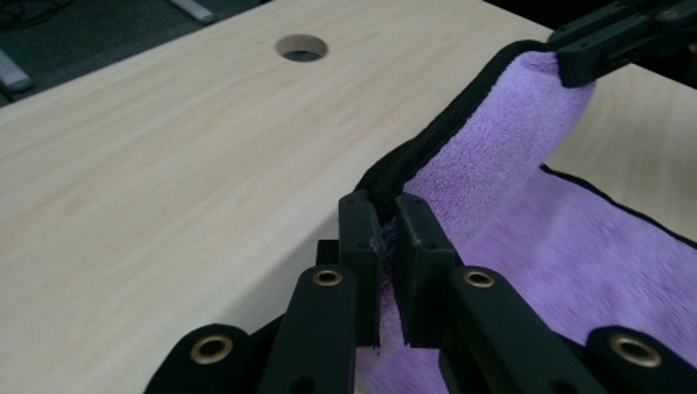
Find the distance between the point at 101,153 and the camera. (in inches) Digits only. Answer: 9.2
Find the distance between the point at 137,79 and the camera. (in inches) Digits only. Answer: 11.2
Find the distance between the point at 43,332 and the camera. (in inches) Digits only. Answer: 6.6
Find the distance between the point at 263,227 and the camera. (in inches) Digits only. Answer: 8.4
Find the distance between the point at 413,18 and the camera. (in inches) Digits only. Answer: 15.6
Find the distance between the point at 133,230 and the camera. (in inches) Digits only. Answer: 8.0
